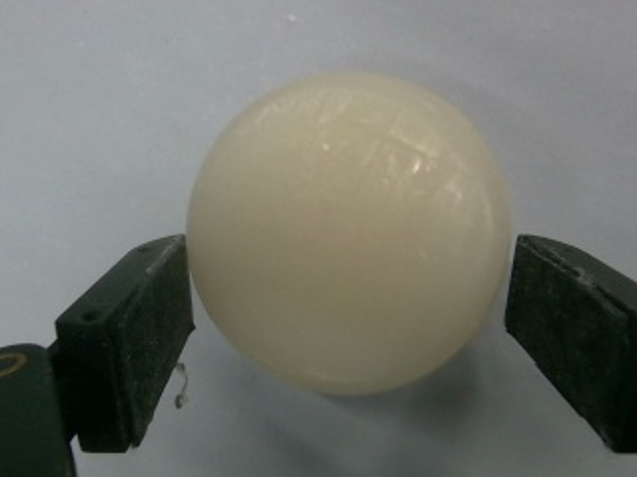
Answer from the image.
Comparing the point at (608, 142) and the cream ball at (346, 232), the smaller distance from the camera belongs to the cream ball at (346, 232).
The scene depth at the point at (54, 88) is 4.9in.
The photo places the point at (618, 118) at a depth of 4.2in.
Relative to the camera, the point at (624, 90) sits at a depth of 4.2in.
The segment joining the cream ball at (346, 232) and the point at (198, 376) has a length of 2.7in.
